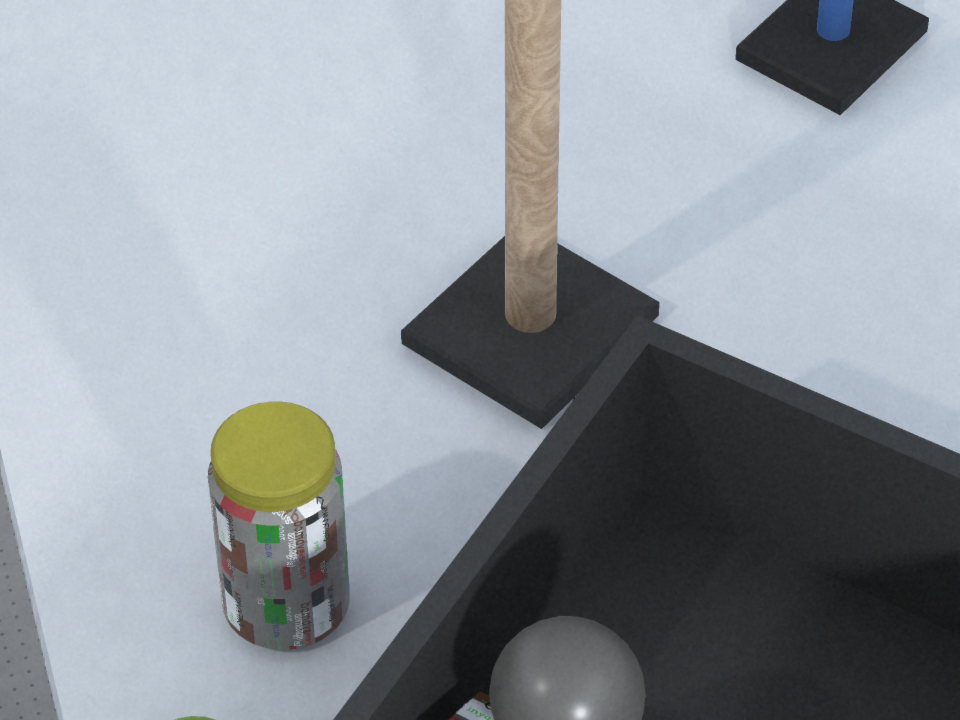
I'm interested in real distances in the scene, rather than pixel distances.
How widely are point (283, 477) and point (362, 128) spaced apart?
1.261 feet

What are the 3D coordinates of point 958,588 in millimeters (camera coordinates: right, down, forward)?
(237, 113, 1592)

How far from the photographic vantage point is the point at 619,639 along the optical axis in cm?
146.6

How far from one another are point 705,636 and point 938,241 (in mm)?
309

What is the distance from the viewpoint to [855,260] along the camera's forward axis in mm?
1790

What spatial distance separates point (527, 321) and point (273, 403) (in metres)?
0.217

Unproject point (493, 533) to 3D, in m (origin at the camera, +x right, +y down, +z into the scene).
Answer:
(0.006, 0.082, 1.513)

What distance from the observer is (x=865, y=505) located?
158.6 centimetres

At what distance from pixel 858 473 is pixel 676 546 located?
12.5 centimetres

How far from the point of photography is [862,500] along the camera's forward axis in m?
1.585

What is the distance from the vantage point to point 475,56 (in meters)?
1.900

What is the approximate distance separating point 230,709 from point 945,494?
1.205ft

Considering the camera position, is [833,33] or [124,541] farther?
[833,33]

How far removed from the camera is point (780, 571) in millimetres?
1644

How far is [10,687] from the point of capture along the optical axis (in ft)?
8.283

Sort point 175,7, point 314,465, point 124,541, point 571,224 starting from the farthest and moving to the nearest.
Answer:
point 175,7 → point 571,224 → point 124,541 → point 314,465

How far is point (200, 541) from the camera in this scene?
1.663 metres

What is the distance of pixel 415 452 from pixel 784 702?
0.247m

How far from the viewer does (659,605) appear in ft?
5.349

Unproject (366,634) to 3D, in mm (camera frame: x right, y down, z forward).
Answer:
(-57, 139, 1624)

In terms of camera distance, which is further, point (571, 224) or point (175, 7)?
point (175, 7)

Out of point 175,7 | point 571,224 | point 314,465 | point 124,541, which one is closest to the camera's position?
point 314,465
